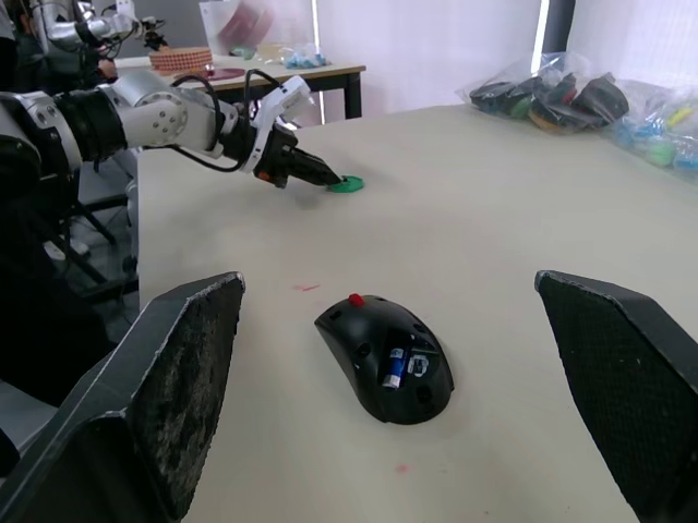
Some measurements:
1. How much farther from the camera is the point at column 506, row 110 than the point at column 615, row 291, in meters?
About 0.726 meters
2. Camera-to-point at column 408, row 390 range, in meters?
About 0.237 meters
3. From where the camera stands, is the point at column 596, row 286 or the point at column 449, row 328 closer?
The point at column 596, row 286
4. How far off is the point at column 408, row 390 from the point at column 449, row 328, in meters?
About 0.085 meters
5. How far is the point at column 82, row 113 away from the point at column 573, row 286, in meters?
About 0.415 meters
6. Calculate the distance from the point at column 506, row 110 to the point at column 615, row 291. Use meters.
About 0.819 meters
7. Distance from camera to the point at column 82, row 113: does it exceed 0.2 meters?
Yes
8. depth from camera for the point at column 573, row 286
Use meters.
About 0.087 meters
